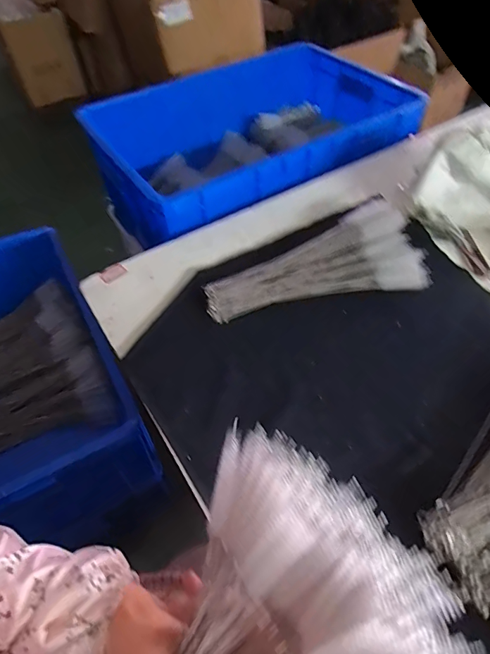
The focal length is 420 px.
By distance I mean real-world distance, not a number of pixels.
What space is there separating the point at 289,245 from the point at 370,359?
0.680 feet

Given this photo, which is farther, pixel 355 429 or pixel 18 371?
pixel 18 371

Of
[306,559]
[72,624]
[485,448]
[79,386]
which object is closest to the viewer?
[306,559]

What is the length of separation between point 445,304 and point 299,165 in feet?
1.128

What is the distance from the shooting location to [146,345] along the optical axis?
1.725 feet

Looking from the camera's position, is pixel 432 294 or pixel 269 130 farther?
pixel 269 130

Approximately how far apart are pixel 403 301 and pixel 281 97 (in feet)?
2.470

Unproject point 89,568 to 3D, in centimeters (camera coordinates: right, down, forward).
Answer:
(-11.7, 18.1, 31.5)

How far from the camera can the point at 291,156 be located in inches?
27.95

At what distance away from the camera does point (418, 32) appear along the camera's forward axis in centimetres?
188.2

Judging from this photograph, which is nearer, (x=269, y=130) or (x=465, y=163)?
(x=465, y=163)

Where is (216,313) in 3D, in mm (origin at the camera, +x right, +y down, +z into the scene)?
(-37, -18, 543)

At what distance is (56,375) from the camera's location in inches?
36.87

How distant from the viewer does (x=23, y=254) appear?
97.0 centimetres

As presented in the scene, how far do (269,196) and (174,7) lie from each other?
1.058 meters

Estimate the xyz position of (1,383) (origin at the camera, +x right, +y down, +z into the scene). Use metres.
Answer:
(-0.562, 0.129, 0.971)

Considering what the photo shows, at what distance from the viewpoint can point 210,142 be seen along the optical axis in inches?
41.14

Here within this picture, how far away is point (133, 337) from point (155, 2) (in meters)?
1.297

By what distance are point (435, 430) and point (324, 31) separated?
171.3 cm

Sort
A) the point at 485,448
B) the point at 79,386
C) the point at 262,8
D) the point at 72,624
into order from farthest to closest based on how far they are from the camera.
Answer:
the point at 262,8 > the point at 79,386 > the point at 485,448 > the point at 72,624

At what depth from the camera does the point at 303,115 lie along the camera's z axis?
997 millimetres

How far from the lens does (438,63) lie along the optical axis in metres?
1.957

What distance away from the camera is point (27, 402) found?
0.920 metres
